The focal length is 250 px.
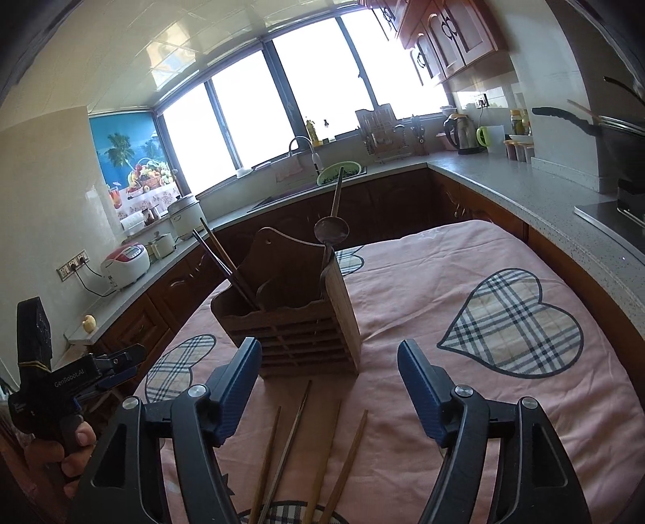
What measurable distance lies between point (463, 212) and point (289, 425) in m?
0.928

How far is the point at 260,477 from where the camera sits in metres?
0.190

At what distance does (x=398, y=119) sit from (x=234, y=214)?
58.35 inches

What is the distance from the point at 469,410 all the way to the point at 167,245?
172.7 centimetres

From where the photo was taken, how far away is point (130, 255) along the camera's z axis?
105.9cm

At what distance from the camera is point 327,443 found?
21.6 cm

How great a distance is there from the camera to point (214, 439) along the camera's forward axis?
2.41 inches

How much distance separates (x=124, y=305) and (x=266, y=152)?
5.681ft

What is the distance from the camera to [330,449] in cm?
20.9

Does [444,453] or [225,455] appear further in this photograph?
[225,455]

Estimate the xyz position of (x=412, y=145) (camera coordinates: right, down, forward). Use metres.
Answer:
(0.589, -0.913, 1.482)

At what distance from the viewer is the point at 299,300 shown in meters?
0.302

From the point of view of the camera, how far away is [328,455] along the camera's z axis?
0.202m

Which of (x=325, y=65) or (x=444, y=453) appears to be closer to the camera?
(x=444, y=453)

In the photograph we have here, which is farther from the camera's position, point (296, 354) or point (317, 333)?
point (296, 354)

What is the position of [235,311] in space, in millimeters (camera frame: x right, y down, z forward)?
(-117, 45, 299)

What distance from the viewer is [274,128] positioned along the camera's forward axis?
1.864 m
